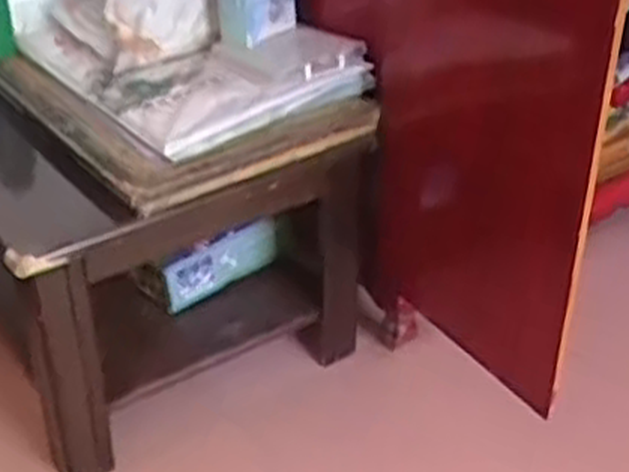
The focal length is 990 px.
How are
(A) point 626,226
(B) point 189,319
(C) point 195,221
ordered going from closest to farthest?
(C) point 195,221 → (B) point 189,319 → (A) point 626,226

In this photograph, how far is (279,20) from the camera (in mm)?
1538

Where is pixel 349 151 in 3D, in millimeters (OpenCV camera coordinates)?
(50, -123, 1429)

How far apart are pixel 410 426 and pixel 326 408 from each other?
0.18 metres

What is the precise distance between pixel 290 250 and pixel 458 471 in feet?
1.97

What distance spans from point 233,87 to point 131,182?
0.24 m

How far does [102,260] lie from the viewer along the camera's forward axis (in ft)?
4.41

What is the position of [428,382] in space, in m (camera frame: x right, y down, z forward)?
(0.216, 0.278, 1.871)

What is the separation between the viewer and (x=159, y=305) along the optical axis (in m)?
1.68

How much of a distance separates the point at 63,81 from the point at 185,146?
0.30 m

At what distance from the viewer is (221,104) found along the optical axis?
1.45 m

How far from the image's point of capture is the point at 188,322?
67.02 inches

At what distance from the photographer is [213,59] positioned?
1.53m

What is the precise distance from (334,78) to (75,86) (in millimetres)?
403

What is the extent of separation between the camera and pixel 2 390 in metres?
1.62

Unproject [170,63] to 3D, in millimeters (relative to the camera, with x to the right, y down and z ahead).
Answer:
(-226, -270, 1558)

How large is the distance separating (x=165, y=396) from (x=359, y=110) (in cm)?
54.5

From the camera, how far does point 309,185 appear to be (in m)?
1.49

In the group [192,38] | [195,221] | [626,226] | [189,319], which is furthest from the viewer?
[626,226]

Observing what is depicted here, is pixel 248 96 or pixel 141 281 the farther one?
pixel 141 281

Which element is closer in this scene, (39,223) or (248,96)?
(248,96)

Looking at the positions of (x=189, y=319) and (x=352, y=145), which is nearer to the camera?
(x=352, y=145)

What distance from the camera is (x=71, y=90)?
1538mm
